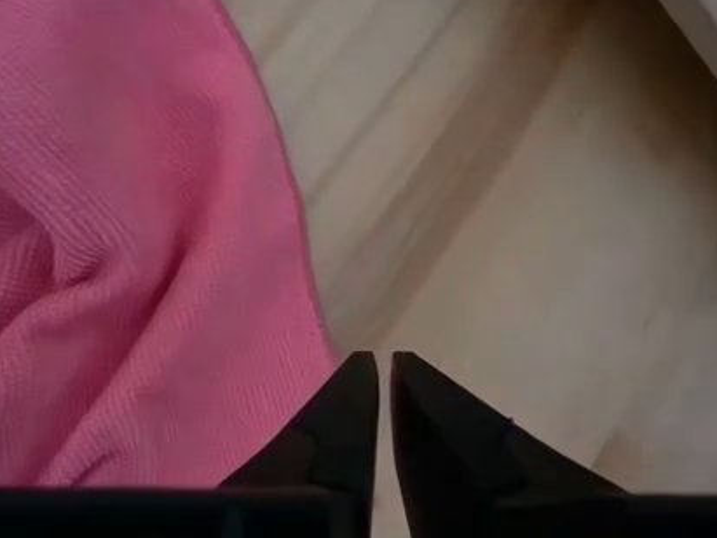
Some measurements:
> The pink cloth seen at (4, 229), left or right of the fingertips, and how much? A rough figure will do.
Should be 10 cm to the left.
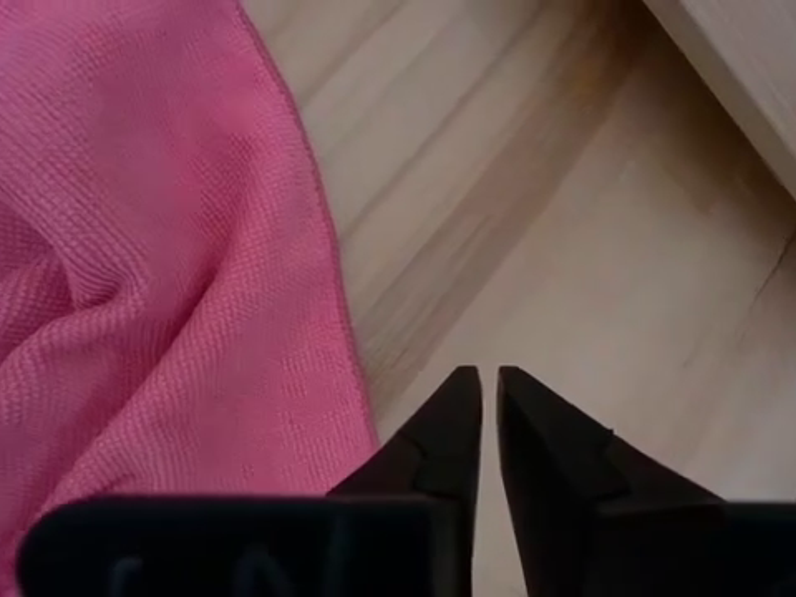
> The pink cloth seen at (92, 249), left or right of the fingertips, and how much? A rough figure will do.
Should be 9 cm to the left.
